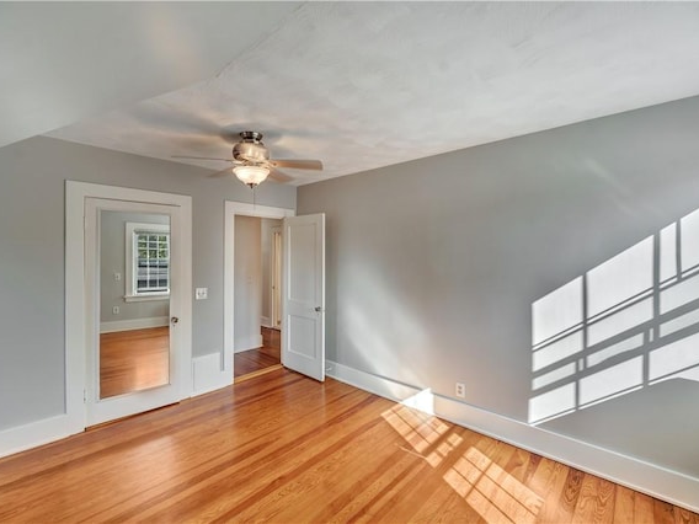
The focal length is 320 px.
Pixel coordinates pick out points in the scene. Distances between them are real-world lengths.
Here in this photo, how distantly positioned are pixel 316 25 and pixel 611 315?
2.56 meters

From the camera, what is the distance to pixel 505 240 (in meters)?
2.72

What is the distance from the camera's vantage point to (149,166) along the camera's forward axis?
3.02 m

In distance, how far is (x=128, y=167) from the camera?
2.89 metres

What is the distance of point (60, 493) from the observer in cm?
196

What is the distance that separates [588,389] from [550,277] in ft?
2.75

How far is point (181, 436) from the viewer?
104 inches

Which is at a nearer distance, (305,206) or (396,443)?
(396,443)

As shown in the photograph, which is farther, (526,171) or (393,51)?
(526,171)

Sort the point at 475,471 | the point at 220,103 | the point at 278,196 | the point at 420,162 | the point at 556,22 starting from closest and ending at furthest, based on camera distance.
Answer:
the point at 556,22, the point at 220,103, the point at 475,471, the point at 420,162, the point at 278,196

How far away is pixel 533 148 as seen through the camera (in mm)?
2559

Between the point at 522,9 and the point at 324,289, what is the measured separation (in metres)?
3.06

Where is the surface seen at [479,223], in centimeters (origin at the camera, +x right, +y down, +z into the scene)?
(115, -34, 286)

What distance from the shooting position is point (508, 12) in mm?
1269

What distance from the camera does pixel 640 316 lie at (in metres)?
2.17

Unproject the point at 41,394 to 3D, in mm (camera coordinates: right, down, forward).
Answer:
(-2503, 1073, 2464)

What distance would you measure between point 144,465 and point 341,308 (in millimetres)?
2395

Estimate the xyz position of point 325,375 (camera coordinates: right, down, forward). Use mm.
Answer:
(-315, 1446, 3994)

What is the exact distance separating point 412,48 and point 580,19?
67 cm

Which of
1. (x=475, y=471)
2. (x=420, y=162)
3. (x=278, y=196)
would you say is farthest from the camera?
(x=278, y=196)

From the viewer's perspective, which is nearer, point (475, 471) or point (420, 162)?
point (475, 471)

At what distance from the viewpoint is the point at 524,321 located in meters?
2.63

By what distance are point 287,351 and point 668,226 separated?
12.8 feet
